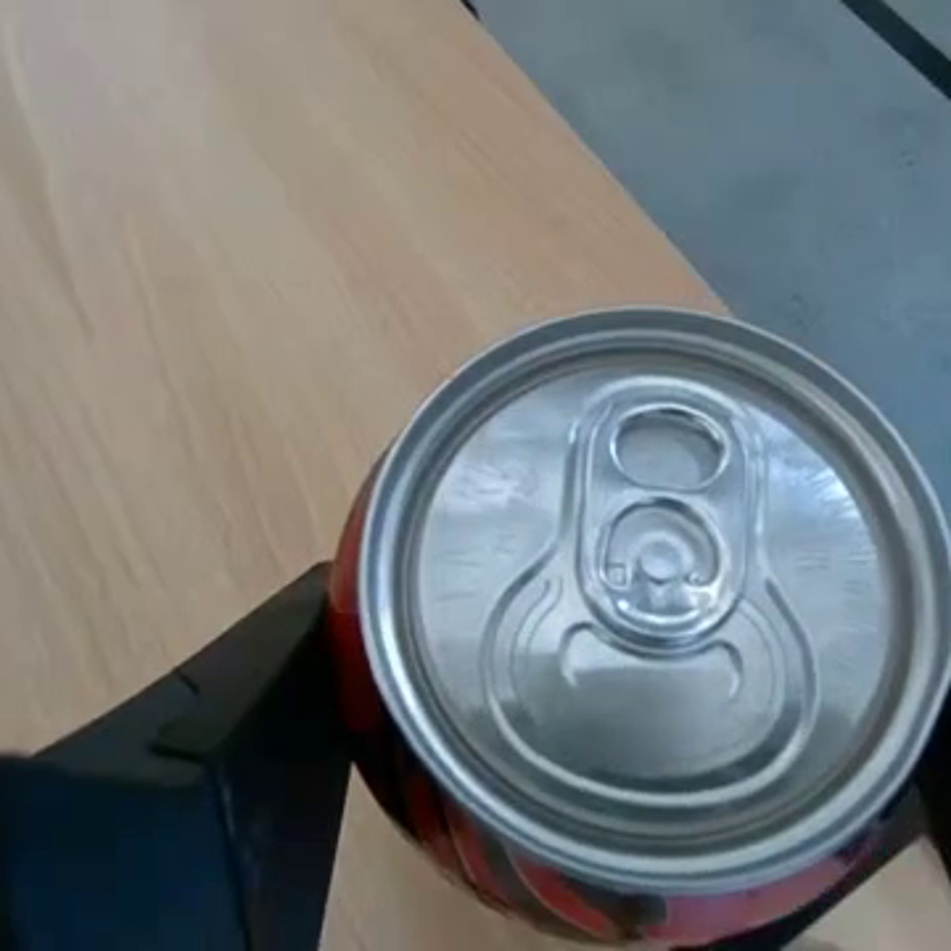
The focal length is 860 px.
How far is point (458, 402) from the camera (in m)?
0.081
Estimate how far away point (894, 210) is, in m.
1.430
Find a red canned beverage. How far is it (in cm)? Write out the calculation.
Position in the image: (648, 616)
Endpoints: (365, 487), (911, 760)
Span in pixels = √((911 − 365)² + (760 − 487)²) = 610 px
Real span ≈ 5.2 cm
Distance = focal length × real span / span in pixels = 860 × 5.2 / 610 = 7.3 cm
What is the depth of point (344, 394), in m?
0.217
